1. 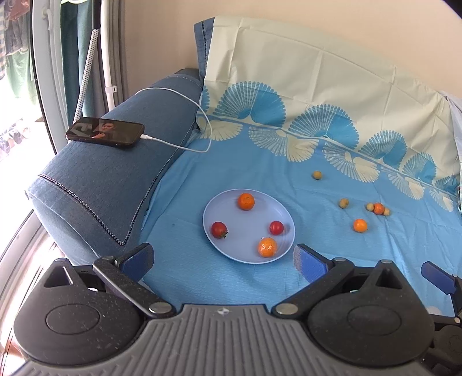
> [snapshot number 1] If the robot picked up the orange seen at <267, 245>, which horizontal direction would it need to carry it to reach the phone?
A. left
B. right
A
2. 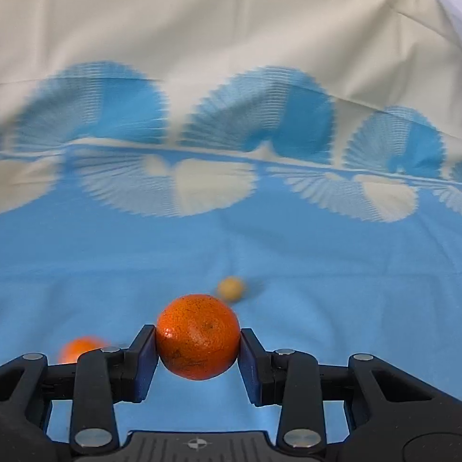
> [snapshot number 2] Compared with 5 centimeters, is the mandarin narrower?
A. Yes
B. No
A
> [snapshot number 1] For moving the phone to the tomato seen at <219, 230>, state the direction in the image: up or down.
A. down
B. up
A
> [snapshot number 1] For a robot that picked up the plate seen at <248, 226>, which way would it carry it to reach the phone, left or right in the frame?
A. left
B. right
A
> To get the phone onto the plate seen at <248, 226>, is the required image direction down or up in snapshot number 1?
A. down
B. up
A
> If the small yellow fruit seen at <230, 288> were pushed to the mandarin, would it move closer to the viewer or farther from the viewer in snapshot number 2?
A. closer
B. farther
A
